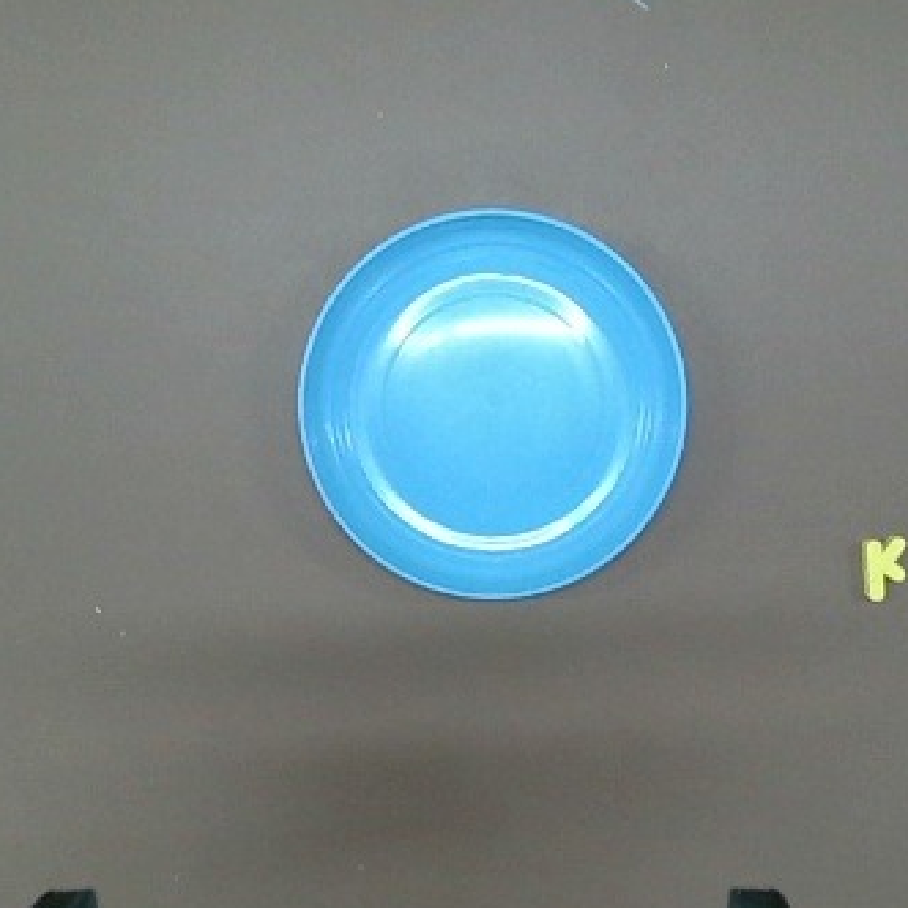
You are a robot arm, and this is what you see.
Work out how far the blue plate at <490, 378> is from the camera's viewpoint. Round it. I'd estimate 56 cm.
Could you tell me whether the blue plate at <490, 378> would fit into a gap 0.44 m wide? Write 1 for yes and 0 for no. 1
